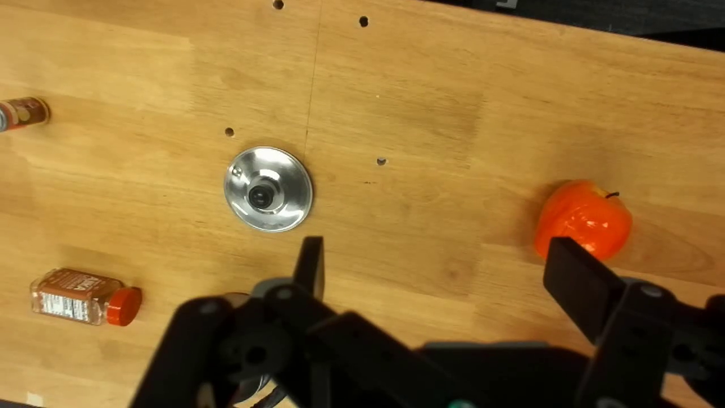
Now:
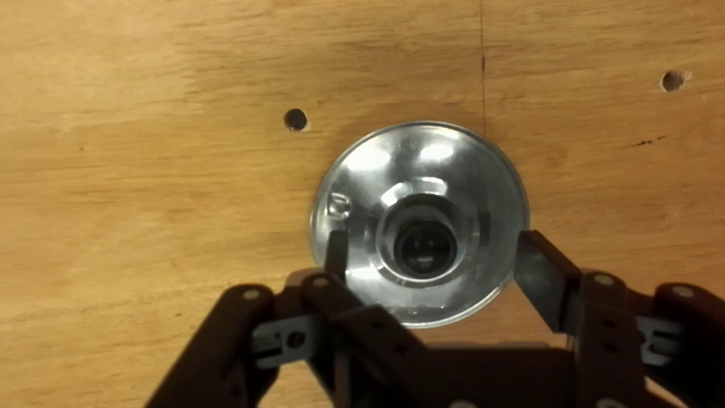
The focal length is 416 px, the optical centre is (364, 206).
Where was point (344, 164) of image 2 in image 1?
[244, 155]
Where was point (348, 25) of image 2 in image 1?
[256, 103]
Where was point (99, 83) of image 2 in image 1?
[156, 95]
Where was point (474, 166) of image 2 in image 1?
[291, 172]
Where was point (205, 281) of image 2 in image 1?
[179, 185]
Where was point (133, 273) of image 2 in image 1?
[150, 173]
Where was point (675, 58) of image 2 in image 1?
[382, 153]
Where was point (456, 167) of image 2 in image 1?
[284, 170]
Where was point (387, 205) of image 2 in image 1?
[255, 176]
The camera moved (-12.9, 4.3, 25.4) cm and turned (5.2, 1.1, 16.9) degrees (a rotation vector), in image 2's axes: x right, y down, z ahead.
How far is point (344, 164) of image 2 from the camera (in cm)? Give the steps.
Match in image 1: (244, 155)
Lens distortion: small
Corrected for the turn = (244, 155) rotated by (-5.2, -1.1, -16.9) degrees = (232, 231)
Disparity in x = 232 - 344 = -112 px
Pixels from centre = 232 - 364 = -132 px
Depth = (focal length * move right - pixels from centre * move ahead) / disparity = (416 * (-12.9) - (-132) * 25.4) / (-112) = (-5366.4 - (-3352.8)) / (-112) = -2013.6 / (-112) = 18.0 cm
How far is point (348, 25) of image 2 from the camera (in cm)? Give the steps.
Match in image 1: (256, 103)
Lens distortion: small
Corrected for the turn = (256, 103) rotated by (-5.2, -1.1, -16.9) degrees = (230, 178)
Disparity in y = 178 - 25 = 153 px
Pixels from centre = 178 - 206 = -28 px
Depth = (focal length * move down - pixels from centre * move ahead) / disparity = (416 * 4.3 - (-28) * 25.4) / 153 = (1788.8 - (-711.2)) / 153 = 2500 / 153 = 16.3 cm
